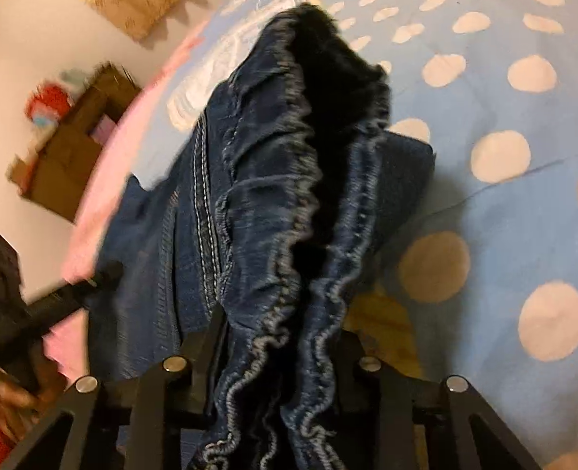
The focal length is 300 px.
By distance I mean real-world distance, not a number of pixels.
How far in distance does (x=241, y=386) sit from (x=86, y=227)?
0.539 metres

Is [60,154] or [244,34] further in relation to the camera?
[60,154]

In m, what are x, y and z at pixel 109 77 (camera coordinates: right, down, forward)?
(-1.397, -1.246, 1.778)

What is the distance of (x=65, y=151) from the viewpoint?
1.381m

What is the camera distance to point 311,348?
0.235 ft

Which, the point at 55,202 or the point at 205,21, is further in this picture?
the point at 55,202

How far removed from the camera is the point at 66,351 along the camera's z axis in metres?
0.339

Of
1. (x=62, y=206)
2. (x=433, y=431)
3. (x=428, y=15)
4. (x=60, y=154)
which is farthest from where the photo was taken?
(x=62, y=206)

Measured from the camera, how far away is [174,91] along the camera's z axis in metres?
0.528

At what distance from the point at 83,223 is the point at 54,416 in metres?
0.568

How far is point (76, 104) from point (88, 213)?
1.701 m

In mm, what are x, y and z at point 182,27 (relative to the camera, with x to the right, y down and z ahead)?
(-771, -1564, 1727)

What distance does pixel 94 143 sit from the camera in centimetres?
158.1

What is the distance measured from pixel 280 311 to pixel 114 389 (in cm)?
5.5

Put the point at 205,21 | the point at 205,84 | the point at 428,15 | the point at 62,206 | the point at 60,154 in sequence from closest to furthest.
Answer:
the point at 428,15 < the point at 205,84 < the point at 205,21 < the point at 60,154 < the point at 62,206

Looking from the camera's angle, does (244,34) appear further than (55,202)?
No

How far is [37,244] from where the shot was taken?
1.526 metres

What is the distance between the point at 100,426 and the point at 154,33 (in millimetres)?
2505

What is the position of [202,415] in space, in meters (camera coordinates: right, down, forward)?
(-0.021, 0.046, 0.063)

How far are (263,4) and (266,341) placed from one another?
67.7 centimetres

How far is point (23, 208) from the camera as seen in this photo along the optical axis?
1.482m

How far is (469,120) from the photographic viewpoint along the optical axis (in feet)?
0.408

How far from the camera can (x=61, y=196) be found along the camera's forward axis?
1558 mm
